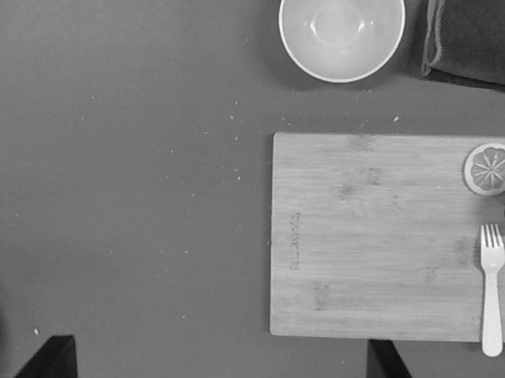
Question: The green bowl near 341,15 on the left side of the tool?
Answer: No.

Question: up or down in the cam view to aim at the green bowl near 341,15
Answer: Up.

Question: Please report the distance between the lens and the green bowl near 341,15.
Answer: 50.5 cm.

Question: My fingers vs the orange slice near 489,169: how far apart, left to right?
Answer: Right 25.9 cm.

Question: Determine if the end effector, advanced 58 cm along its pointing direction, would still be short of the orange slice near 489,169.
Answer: No.

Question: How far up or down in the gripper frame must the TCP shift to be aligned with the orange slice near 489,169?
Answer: Up 2.0 cm.

